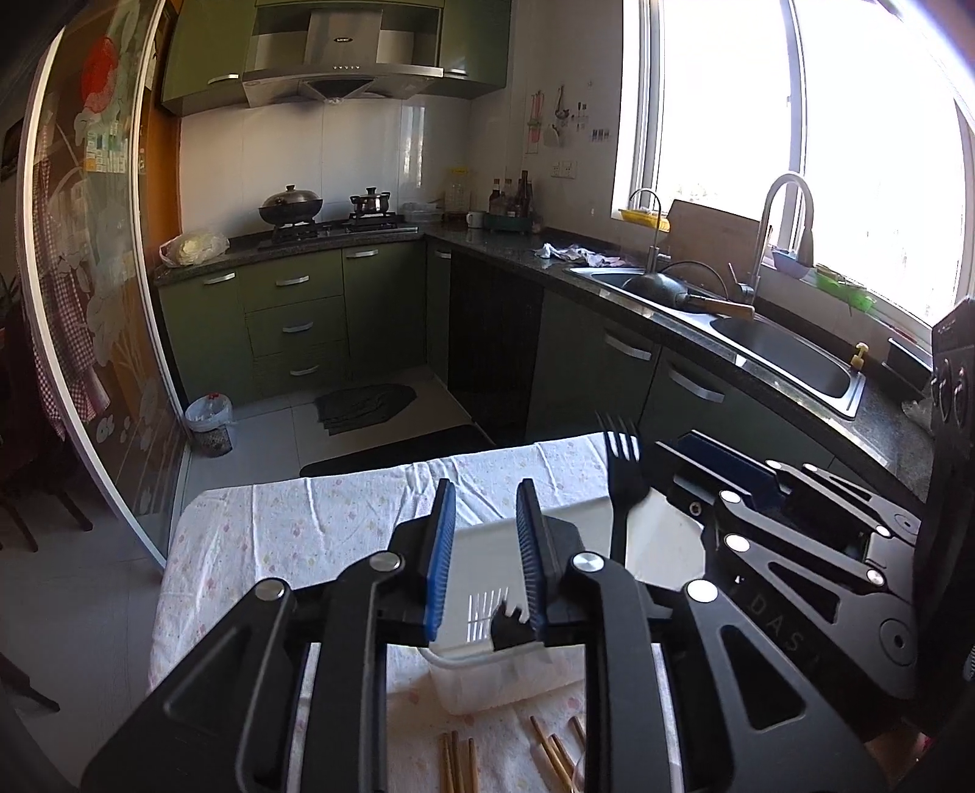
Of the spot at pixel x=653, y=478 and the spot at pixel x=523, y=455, the spot at pixel x=653, y=478 is higher.
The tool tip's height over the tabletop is one hundred ninety-five millimetres.
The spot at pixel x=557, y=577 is two hundred twenty-two millimetres above the tabletop.
